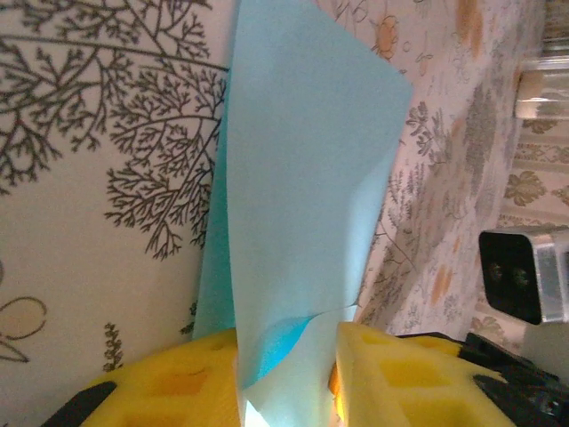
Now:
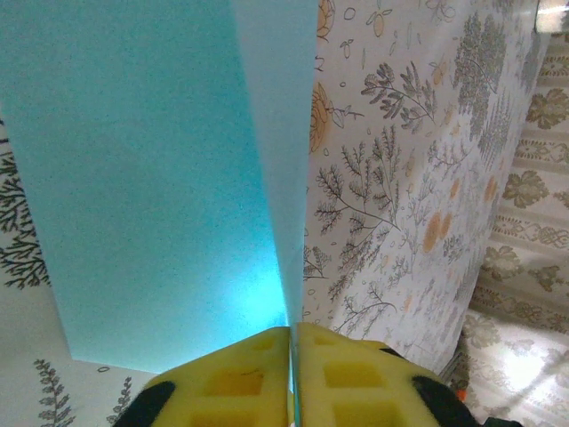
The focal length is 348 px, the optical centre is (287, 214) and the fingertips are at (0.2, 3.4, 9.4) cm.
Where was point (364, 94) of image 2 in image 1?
[408, 125]
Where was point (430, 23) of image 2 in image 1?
[454, 79]
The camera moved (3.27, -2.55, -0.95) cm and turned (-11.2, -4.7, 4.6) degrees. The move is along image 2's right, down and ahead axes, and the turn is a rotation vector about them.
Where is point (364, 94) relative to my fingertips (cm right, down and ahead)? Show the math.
Same point in image 1: (408, 125)
Lens distortion: small
With the camera's turn undone = (408, 125) rotated by (11.2, 4.7, -4.6) degrees = (441, 31)
Disparity in x = 441 - 364 = 77 px
Pixels from centre = 441 - 287 = 154 px
Depth = (focal length * move right - pixels from centre * move ahead) / disparity = (348 * 3.27 - 154 * (-0.95)) / 77 = (1137.96 - (-146.3)) / 77 = 1284.26 / 77 = 16.7 cm
Right of the camera = (x - centre x) * depth / focal length = (364 - 287) * 16.7 / 348 = 3.7 cm
Down from the camera = (y - centre y) * depth / focal length = (94 - 214) * 16.7 / 348 = -5.8 cm
Offset = (right, down, depth) - fingertips = (3.7, -5.8, 16.7) - (0.2, 3.4, 9.4) = (3.5, -9.2, 7.3) cm
Between the fingers? no
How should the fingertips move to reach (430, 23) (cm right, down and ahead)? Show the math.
Same point in image 1: (454, 79)
Lens distortion: small
With the camera's turn undone = (454, 79) rotated by (11.2, 4.7, -4.6) degrees = (496, -33)
Disparity in x = 496 - 430 = 66 px
Pixels from centre = 496 - 287 = 209 px
Depth = (focal length * move right - pixels from centre * move ahead) / disparity = (348 * 3.27 - 209 * (-0.95)) / 66 = (1137.96 - (-198.55)) / 66 = 1336.51 / 66 = 20.3 cm
Right of the camera: about 8.5 cm
Down from the camera: about -11.3 cm
Offset = (right, down, depth) - fingertips = (8.5, -11.3, 20.3) - (0.2, 3.4, 9.4) = (8.3, -14.7, 10.9) cm
Between the fingers? no
